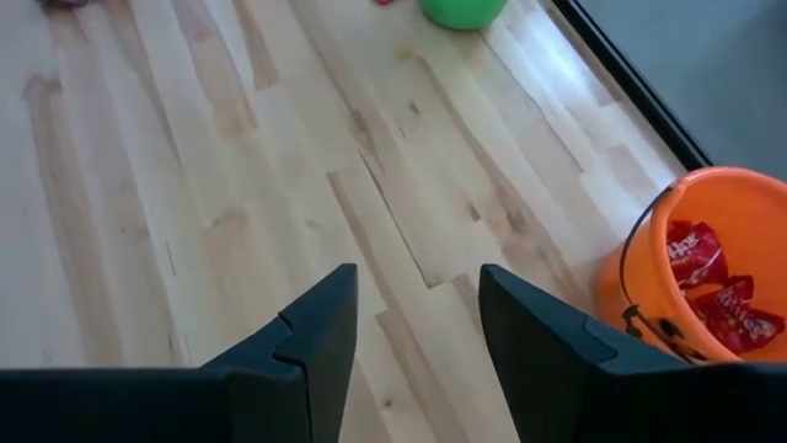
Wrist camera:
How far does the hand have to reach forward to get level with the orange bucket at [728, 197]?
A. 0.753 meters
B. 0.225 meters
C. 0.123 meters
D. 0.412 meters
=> B
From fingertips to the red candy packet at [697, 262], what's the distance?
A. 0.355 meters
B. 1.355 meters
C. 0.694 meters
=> A
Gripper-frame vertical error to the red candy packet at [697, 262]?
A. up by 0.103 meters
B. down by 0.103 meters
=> B
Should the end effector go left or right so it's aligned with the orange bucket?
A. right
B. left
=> A
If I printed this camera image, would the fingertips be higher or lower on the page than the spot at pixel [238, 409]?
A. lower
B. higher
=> B
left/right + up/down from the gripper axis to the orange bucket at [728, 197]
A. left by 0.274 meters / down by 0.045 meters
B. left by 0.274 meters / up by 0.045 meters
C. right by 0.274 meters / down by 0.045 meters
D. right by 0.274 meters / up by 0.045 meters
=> C
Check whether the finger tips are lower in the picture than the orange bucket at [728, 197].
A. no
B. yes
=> B
